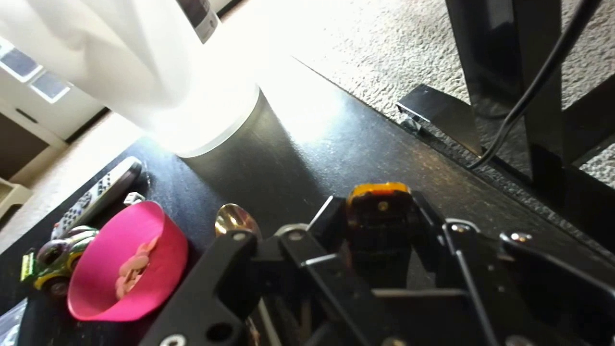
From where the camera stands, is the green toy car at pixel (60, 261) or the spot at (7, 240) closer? The green toy car at pixel (60, 261) sits closer.
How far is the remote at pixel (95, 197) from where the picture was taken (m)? 0.499 m.
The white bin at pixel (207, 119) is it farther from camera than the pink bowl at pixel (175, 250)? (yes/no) Yes
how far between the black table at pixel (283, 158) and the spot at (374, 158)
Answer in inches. I'd say 4.3 in.
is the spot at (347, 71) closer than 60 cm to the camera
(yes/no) No
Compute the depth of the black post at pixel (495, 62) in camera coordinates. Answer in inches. The camera is 16.4 in from the black post at pixel (495, 62).
